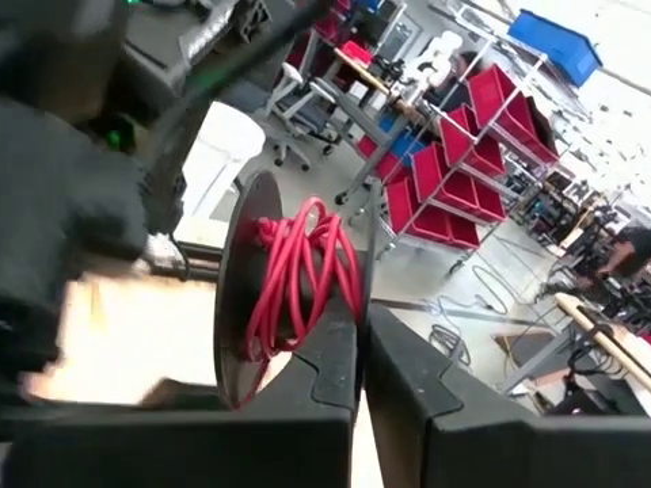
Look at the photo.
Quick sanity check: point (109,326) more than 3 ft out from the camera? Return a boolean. false
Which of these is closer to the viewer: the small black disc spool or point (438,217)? Comparing the small black disc spool and point (438,217), the smaller distance from the camera belongs to the small black disc spool.
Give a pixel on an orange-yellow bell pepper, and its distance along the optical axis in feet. I don't see any orange-yellow bell pepper in this image.
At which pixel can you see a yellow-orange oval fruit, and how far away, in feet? I can't tell, because I don't see any yellow-orange oval fruit.
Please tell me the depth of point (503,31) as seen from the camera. Point (503,31) appears at a camera distance of 10.1 ft.
